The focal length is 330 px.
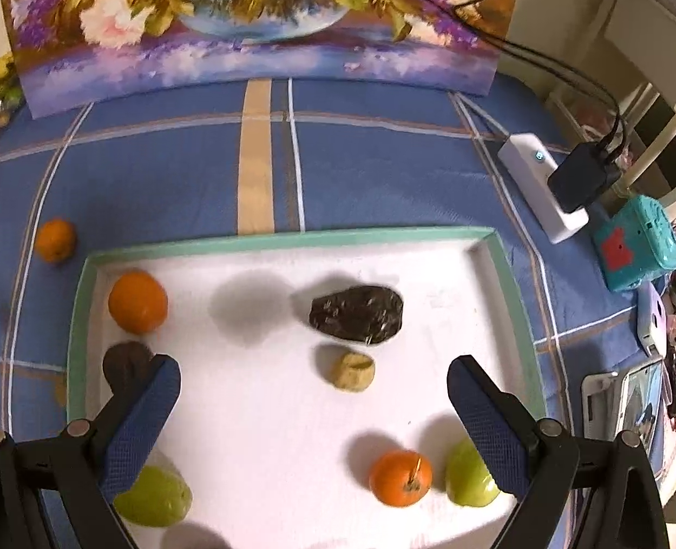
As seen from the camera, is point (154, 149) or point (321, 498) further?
point (154, 149)

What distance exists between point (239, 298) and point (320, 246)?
61 millimetres

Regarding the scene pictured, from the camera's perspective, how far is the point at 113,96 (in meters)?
0.269

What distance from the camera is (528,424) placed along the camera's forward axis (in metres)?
0.069

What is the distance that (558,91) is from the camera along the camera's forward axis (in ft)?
1.320

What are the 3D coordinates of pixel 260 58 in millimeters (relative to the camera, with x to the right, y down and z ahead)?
(-76, -222, 283)

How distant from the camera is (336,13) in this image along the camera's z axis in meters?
0.254

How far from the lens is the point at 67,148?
0.234 m

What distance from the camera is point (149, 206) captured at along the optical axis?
8.68 inches

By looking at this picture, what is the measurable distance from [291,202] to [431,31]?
0.252 meters

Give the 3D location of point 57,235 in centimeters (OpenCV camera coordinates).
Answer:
(-20.0, -2.7, 17.5)

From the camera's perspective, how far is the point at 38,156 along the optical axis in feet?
0.738

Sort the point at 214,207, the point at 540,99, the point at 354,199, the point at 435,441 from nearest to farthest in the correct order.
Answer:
the point at 435,441, the point at 214,207, the point at 354,199, the point at 540,99

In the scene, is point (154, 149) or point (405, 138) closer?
point (154, 149)

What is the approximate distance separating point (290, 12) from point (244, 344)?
303 mm

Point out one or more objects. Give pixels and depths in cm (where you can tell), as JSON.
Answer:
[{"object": "teal toy", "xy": [635, 242]}, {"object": "small tan fruit", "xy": [352, 369], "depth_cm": 17.8}, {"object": "dark fruit", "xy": [356, 313], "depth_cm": 18.8}]

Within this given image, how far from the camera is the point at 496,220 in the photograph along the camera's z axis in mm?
268

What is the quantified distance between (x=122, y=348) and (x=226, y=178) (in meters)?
0.147
